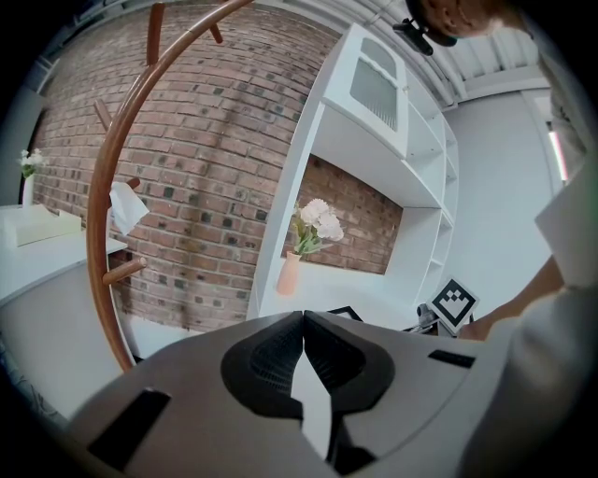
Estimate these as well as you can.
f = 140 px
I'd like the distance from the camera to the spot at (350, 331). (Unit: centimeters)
That's 6.9 cm.
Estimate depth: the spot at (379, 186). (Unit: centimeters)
About 59.1 cm.
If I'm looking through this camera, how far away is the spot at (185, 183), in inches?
It's 16.7 in away.
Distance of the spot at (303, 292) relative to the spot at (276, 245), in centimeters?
About 26.0 cm apart.
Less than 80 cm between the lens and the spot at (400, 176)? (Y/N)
Y.
